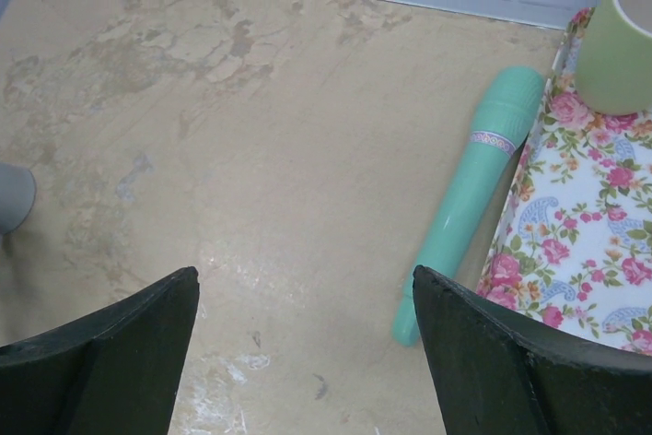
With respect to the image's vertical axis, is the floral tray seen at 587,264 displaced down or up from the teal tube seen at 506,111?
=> down
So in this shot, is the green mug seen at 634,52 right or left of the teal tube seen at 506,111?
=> right
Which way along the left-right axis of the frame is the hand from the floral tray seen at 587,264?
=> left
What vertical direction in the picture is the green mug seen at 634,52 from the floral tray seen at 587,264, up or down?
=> up
